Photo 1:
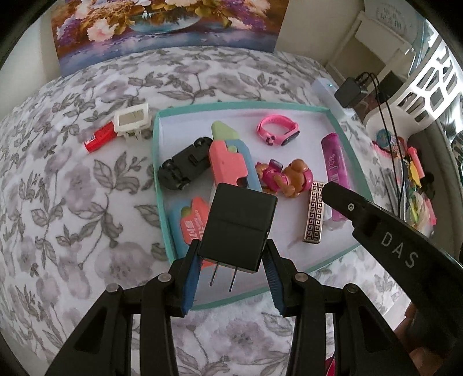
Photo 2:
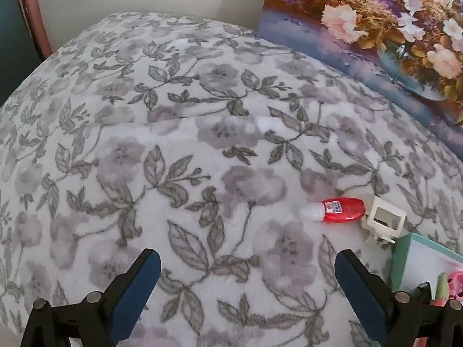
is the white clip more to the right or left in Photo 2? right
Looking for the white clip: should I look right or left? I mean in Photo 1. left
